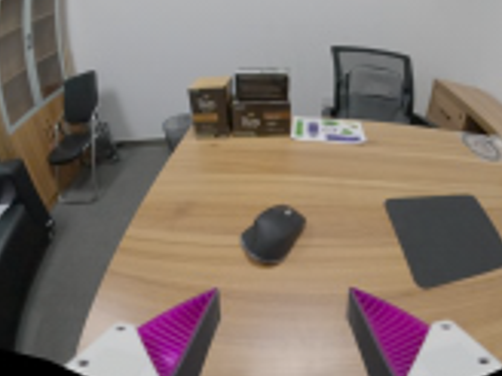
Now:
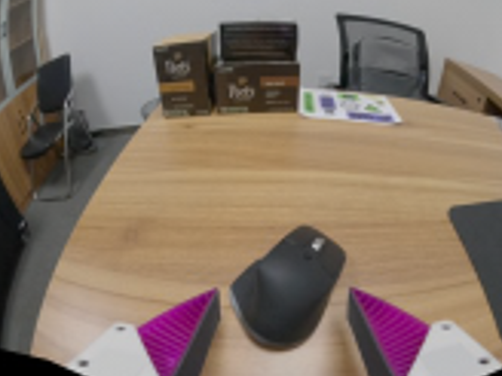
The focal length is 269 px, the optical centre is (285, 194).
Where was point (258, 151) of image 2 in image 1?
[261, 163]
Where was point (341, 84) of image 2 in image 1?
[335, 107]
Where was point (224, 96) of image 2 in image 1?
[238, 124]
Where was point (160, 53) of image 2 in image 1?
[193, 93]
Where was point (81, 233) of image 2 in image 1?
[143, 211]
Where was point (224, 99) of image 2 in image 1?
[238, 126]
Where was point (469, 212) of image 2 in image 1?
[404, 203]
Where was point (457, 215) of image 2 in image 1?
[392, 205]
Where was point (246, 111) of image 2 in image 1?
[253, 135]
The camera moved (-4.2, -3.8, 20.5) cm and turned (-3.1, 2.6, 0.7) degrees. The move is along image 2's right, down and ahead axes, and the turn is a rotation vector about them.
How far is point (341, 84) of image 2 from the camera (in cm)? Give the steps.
Same point in image 1: (335, 107)
Lens distortion: too large to triangulate
Depth ≈ 93.9 cm
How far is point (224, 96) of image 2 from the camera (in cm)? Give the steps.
Same point in image 1: (238, 124)
Lens distortion: too large to triangulate
Depth ≈ 44.4 cm
